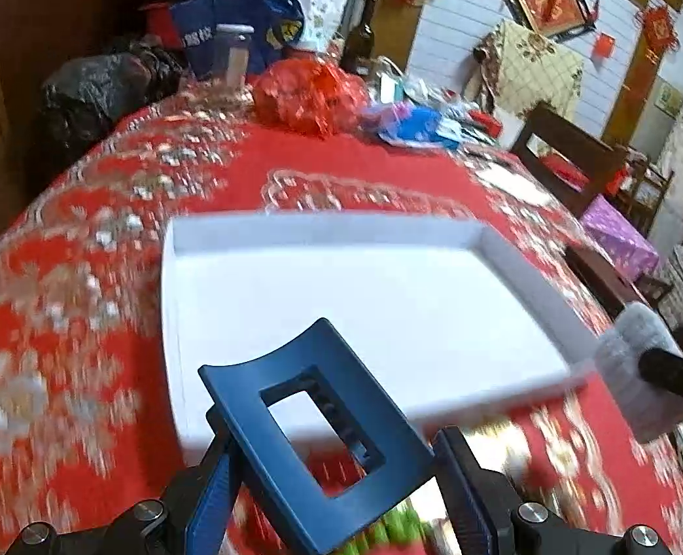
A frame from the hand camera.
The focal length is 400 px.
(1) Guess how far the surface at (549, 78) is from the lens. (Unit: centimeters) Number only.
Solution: 246.0
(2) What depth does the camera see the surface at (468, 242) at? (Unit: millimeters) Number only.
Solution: 435
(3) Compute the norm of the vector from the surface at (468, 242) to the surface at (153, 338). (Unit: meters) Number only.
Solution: 0.335
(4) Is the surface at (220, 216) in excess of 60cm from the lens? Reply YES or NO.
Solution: NO
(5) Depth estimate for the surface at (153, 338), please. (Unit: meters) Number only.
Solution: 0.252
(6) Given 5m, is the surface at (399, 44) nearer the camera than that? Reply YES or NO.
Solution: YES
